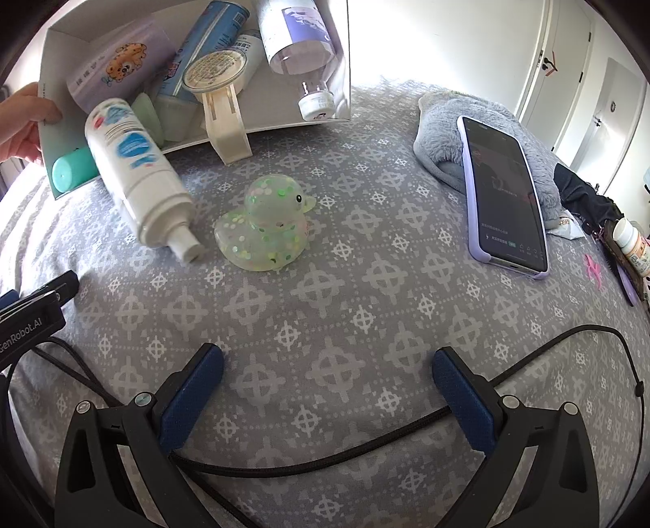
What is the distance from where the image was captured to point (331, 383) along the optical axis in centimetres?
10.5

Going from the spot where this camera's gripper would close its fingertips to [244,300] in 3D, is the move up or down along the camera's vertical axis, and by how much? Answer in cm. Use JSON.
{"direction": "up", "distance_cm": 2.4}

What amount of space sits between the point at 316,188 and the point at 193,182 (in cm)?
10.5

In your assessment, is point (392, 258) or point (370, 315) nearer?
point (370, 315)

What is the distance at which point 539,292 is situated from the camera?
0.465 feet

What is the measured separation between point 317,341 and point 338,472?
6.2cm

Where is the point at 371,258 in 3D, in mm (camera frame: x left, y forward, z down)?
(-27, 146, -10)

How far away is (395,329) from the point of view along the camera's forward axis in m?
0.12

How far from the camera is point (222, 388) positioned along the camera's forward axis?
0.10 meters

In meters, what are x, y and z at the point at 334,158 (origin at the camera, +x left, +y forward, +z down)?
(-0.008, 0.207, -0.104)

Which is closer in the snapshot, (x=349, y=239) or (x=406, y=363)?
(x=406, y=363)

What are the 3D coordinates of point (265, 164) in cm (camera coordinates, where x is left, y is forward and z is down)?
(5.1, 19.6, -9.5)

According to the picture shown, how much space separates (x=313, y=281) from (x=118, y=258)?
0.14 m

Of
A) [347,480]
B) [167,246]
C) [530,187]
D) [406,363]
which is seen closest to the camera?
[347,480]

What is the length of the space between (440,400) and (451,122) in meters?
0.26

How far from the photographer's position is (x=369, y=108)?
304 millimetres

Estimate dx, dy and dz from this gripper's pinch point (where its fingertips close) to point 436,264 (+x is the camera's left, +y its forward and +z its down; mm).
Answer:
(-69, 18, -44)

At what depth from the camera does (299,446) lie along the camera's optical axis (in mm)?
87

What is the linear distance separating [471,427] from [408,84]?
0.66 metres

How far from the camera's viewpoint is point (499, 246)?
15.1 cm

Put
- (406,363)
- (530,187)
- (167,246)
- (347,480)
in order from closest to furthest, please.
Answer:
(347,480) → (406,363) → (167,246) → (530,187)

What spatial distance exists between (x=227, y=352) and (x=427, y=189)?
0.631ft

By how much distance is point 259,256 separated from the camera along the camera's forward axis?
122mm

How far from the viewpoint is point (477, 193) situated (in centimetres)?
16.6

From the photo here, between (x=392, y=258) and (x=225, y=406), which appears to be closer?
(x=225, y=406)

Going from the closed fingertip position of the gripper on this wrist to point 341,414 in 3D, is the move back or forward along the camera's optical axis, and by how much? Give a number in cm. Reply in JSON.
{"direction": "back", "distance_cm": 3.3}

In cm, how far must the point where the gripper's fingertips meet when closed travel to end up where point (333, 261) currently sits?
4.6
